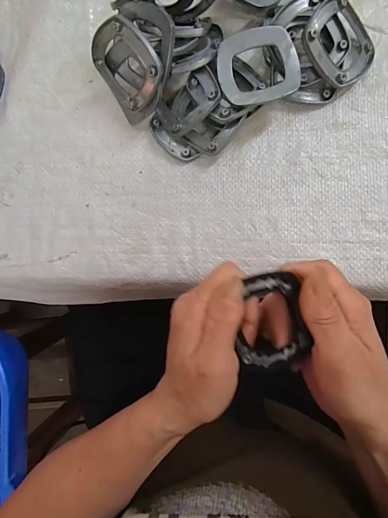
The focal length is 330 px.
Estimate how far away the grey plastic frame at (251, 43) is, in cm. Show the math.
Edge pixels: (216, 67), (300, 67)
Actual span ≈ 6.4 cm
Apparent span = 300 − 216 = 84 px
Depth = focal length × actual span ÷ apparent span = 330 × 6.4 ÷ 84 = 25.1 cm
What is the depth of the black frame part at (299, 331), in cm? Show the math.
Edge pixels: (274, 271), (274, 370)
Actual span ≈ 6.4 cm
Apparent span = 370 − 271 = 99 px
Depth = focal length × actual span ÷ apparent span = 330 × 6.4 ÷ 99 = 21.3 cm
